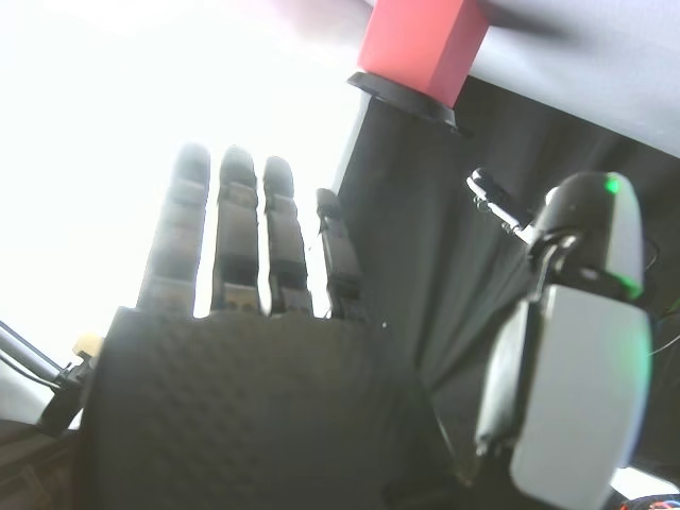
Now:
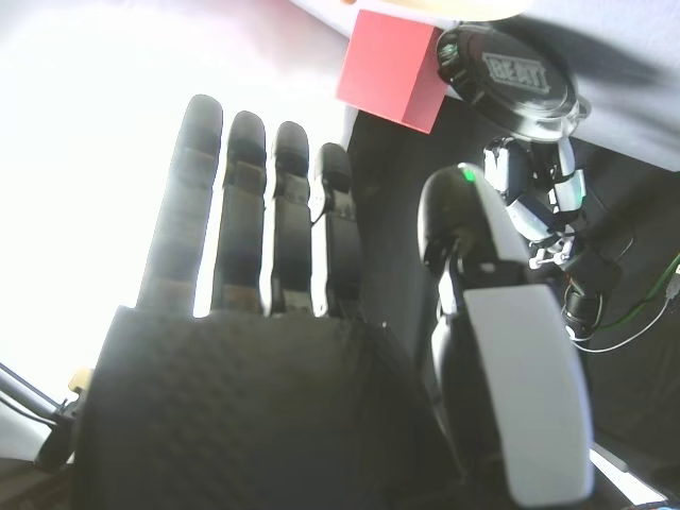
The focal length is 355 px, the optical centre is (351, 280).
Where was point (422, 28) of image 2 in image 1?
out of view
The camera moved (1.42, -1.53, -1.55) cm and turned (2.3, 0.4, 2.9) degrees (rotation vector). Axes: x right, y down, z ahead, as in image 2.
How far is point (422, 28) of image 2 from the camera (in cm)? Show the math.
Match in image 1: out of view, so can't triangulate
Depth: about 43.4 cm
